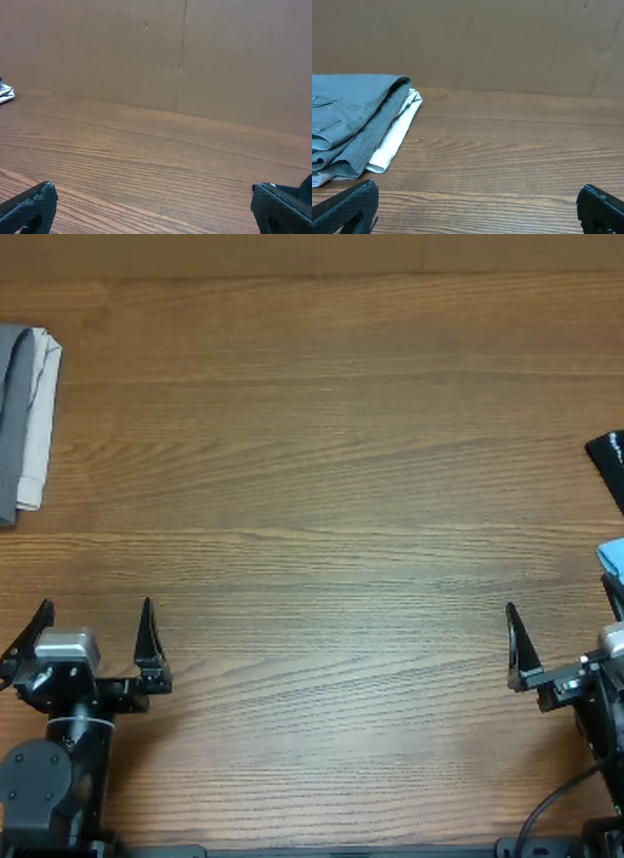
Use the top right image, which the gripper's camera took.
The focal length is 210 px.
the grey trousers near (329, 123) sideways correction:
left: 206 mm
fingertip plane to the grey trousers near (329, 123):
183 mm
